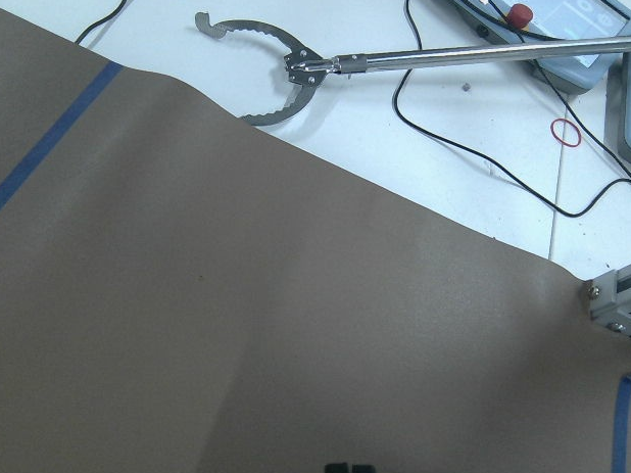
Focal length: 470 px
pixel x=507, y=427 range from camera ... 28.1 centimetres
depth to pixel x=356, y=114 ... 50.5 centimetres
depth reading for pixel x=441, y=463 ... 26.2 centimetres
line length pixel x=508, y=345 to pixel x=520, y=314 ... 2.6 centimetres
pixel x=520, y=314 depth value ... 31.7 centimetres
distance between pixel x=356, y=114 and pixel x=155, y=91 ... 24.0 centimetres
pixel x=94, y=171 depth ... 28.6 centimetres
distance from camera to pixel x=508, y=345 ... 30.5 centimetres
